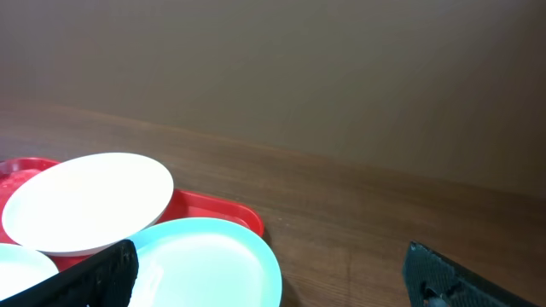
Distance from the claw tips to the white plate located at column 94, row 199 is estimated at 366 mm.
The separation between the fingertips and the red tray located at column 190, row 205 measures 322 mm.
